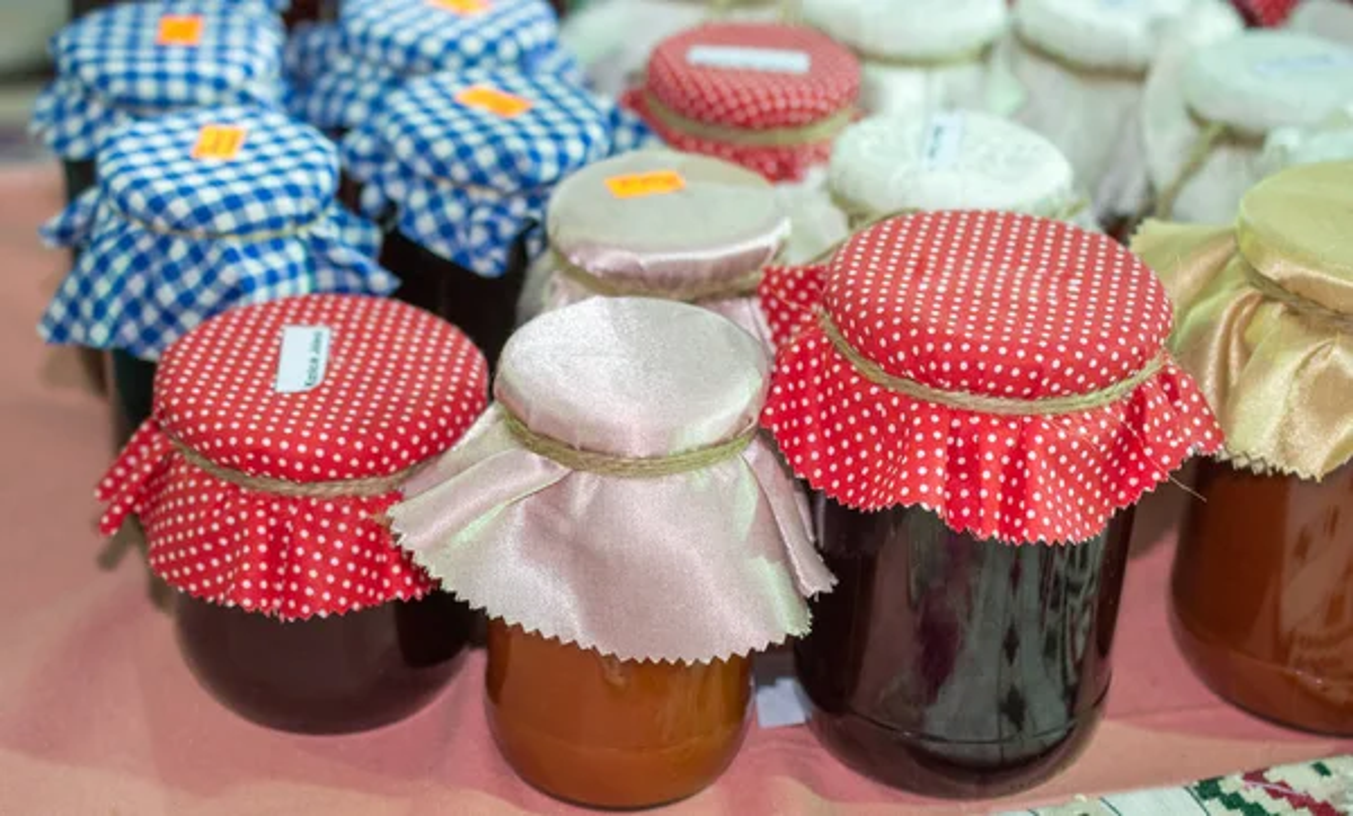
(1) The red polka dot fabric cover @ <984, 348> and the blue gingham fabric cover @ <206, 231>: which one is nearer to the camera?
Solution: The red polka dot fabric cover
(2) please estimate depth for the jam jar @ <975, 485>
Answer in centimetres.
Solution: Around 69.4 centimetres
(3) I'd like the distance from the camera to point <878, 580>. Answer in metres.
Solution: Around 0.746 metres
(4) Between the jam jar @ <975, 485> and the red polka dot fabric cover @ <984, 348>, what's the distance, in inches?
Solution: Around 1.5 inches
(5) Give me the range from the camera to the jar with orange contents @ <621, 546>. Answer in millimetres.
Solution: Around 707 millimetres
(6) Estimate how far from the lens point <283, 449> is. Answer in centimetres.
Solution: Around 73.2 centimetres
